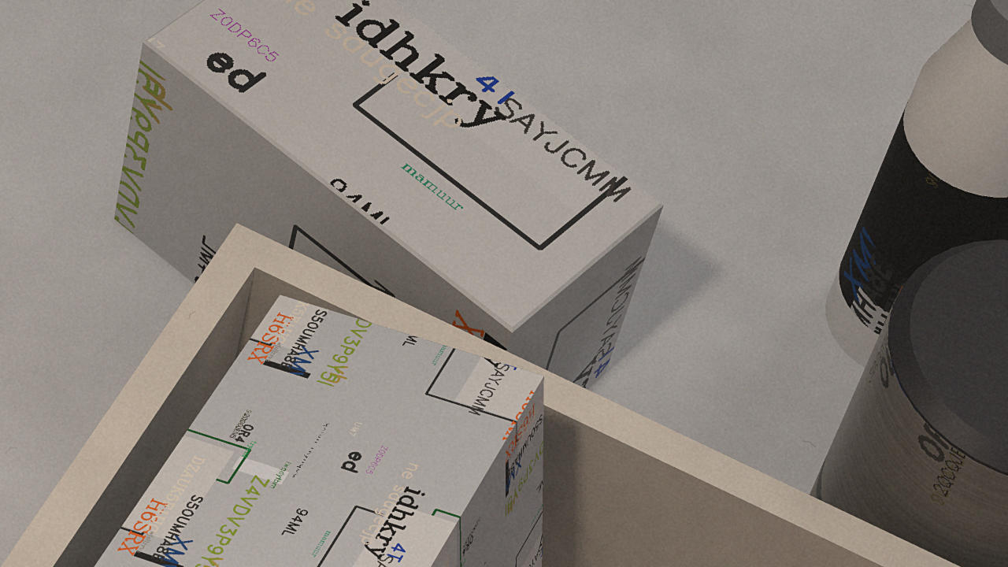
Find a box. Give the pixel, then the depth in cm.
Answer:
(383,172), 90.5 cm

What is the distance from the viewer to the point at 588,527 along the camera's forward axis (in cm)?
89.2

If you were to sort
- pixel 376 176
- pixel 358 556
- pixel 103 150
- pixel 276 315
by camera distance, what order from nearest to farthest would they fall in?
pixel 358 556
pixel 276 315
pixel 376 176
pixel 103 150

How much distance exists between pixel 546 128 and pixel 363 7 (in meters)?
0.060

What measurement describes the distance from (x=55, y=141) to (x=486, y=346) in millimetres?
173

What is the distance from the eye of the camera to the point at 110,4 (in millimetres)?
1023

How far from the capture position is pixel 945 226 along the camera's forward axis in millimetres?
940

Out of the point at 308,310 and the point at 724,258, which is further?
the point at 724,258

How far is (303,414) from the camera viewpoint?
816mm

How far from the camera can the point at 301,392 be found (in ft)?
2.695

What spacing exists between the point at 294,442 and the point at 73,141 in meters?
0.206

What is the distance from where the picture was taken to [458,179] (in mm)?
908

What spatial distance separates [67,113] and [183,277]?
0.210 ft

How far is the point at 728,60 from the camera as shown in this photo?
3.461 feet

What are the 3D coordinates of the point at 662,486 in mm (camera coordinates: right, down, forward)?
(39, 49, 869)

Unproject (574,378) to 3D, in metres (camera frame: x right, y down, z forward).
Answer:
(0.019, 0.025, 0.951)

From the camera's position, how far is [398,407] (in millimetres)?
818

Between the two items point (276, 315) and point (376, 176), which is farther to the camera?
point (376, 176)
